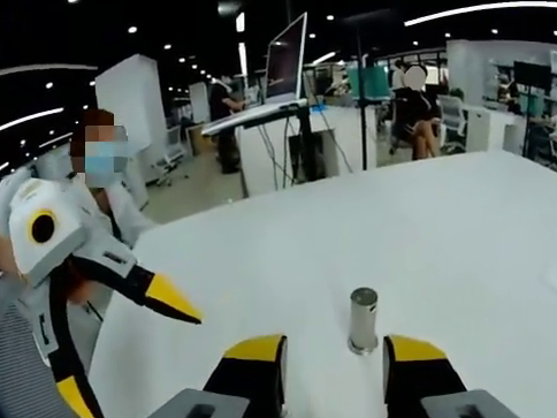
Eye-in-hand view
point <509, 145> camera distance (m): 2.22
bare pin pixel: <363, 320>
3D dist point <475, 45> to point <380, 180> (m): 5.64
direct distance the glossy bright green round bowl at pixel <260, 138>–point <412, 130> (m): Glossy bright green round bowl not found
